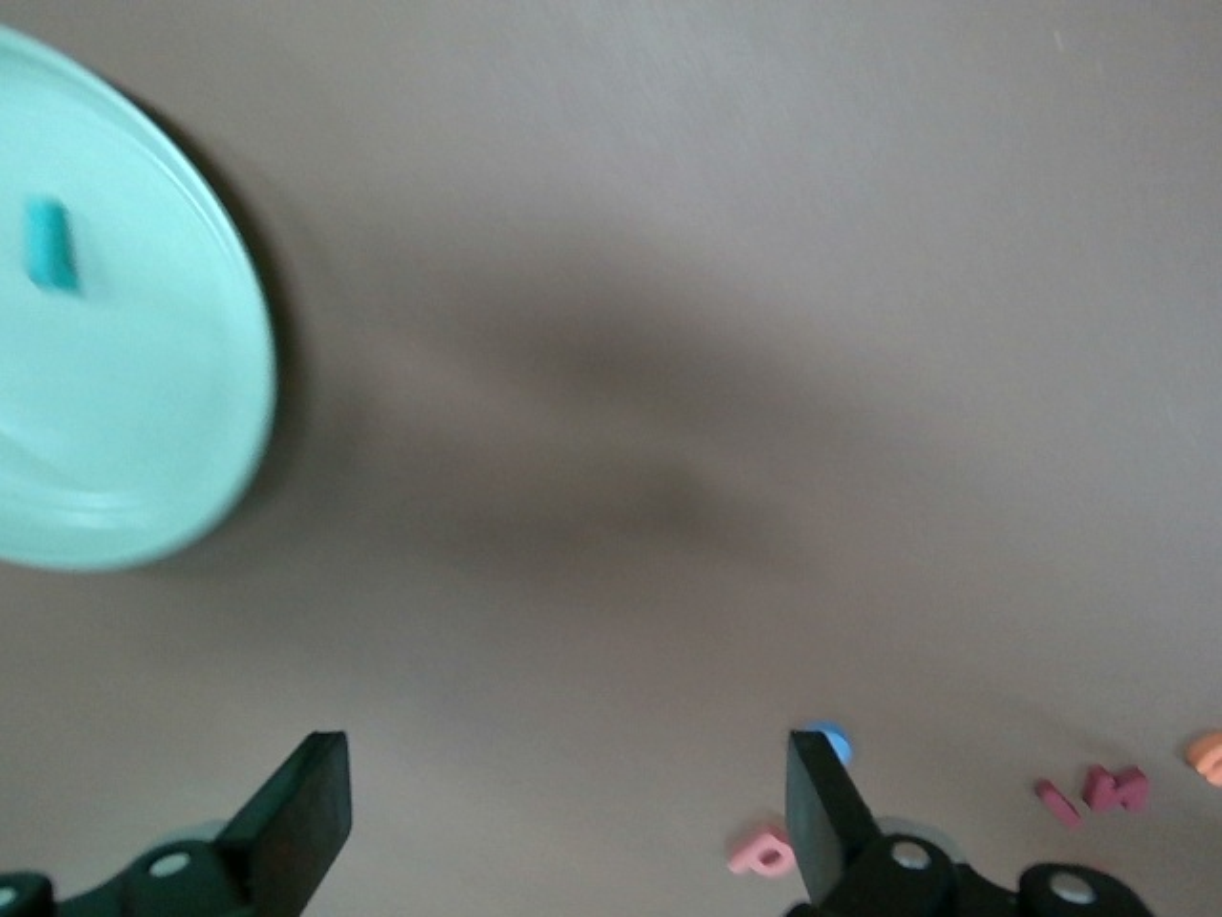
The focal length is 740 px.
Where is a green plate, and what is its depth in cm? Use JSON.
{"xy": [138, 352], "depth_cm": 29.3}
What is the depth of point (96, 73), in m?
0.262
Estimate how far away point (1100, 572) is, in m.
0.318
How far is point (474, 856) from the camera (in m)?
0.394
